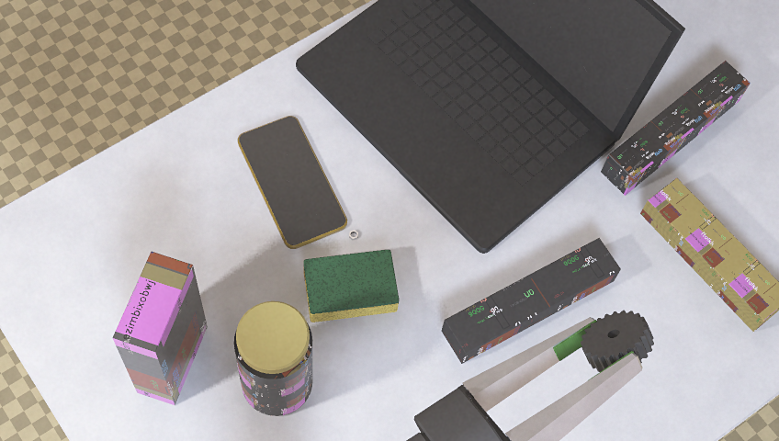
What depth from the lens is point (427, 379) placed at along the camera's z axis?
130.4cm

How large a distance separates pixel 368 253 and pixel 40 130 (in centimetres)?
96.4

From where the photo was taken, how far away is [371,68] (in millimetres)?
1448

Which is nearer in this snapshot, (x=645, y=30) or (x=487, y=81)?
(x=645, y=30)

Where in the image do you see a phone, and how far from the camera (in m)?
(292,182), 1.384 m

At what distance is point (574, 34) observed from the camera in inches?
54.33

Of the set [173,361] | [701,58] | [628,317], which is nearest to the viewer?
[628,317]

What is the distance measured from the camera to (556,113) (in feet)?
4.708

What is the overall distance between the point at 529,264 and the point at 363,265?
19.0cm

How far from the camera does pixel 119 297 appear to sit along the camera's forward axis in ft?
4.344

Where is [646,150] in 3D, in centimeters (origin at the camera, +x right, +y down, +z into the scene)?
(28.9, -7.9, 138.6)

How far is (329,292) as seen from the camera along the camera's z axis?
130.5 cm

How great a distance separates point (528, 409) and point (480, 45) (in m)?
0.445

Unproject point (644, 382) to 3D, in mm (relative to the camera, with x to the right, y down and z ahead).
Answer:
(273, 174, 1317)

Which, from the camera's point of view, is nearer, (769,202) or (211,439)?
(211,439)

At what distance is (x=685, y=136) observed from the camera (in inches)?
55.01

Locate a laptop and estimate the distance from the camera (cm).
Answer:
[492,95], 144.1 cm

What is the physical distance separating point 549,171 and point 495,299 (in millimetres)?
184

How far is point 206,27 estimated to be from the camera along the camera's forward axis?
2.186m
